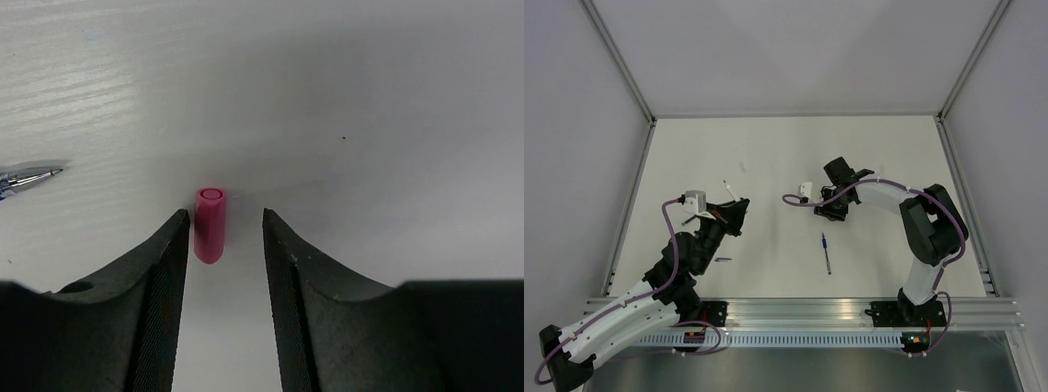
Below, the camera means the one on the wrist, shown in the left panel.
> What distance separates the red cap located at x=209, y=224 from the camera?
14.6 cm
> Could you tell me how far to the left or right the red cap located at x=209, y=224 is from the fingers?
0.6 cm left
